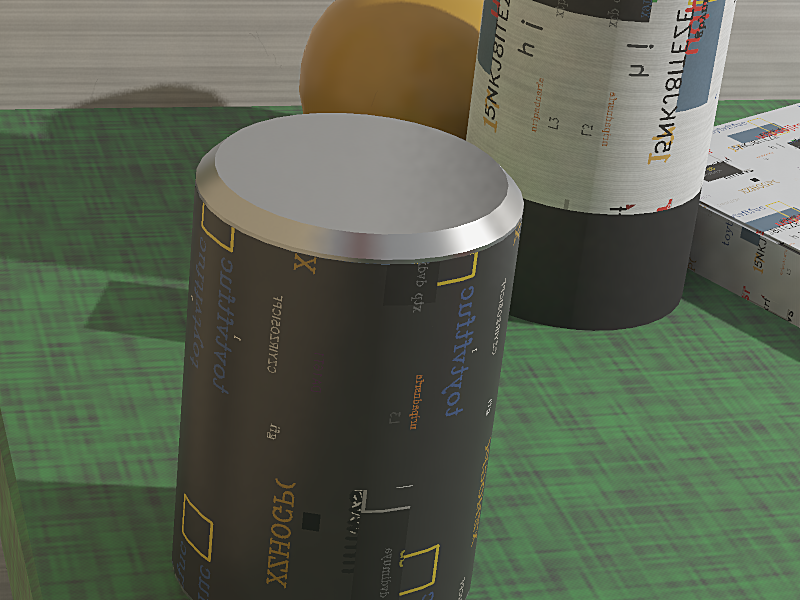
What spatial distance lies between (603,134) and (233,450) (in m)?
0.199

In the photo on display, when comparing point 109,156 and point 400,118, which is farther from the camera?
point 109,156

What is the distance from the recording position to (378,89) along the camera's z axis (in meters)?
0.686

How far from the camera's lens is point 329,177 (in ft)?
1.522

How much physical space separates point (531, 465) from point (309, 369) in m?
0.140

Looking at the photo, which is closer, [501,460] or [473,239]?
[473,239]

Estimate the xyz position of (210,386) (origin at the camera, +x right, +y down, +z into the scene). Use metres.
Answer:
(-0.042, 0.019, 0.469)

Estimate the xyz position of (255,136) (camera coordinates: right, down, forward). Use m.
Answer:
(-0.033, -0.037, 0.480)

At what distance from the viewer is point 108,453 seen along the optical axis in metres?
0.560

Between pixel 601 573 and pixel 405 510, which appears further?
pixel 601 573

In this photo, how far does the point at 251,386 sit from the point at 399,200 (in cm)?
5.2

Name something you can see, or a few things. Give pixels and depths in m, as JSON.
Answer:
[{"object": "can", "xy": [341, 360], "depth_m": 0.449}]

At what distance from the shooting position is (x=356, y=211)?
1.475 feet

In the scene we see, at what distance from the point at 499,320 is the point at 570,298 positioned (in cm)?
18.0

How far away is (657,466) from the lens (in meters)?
0.583

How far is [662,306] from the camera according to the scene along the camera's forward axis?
2.170 feet

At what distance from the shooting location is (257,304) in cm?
45.0

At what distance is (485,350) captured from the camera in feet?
1.533
